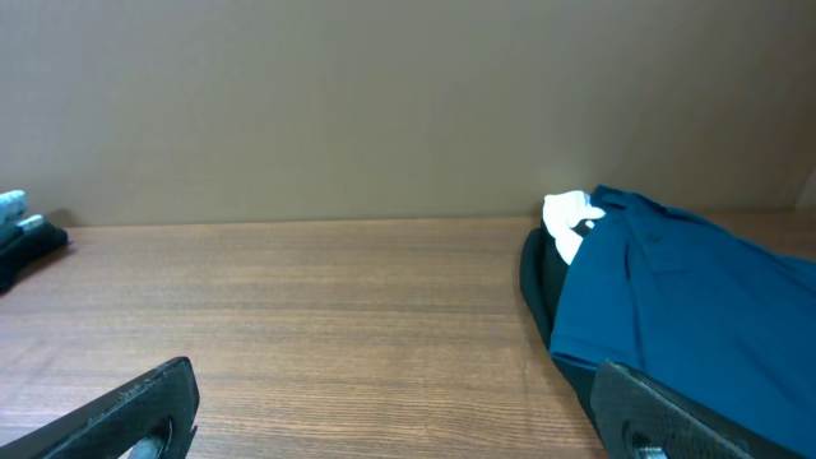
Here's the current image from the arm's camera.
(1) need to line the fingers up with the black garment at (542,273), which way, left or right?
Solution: right
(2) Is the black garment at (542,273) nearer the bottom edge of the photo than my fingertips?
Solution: no
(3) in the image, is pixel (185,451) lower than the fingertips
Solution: yes
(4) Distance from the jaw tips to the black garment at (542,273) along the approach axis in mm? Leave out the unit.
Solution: 325
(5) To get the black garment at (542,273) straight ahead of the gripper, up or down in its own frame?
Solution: down
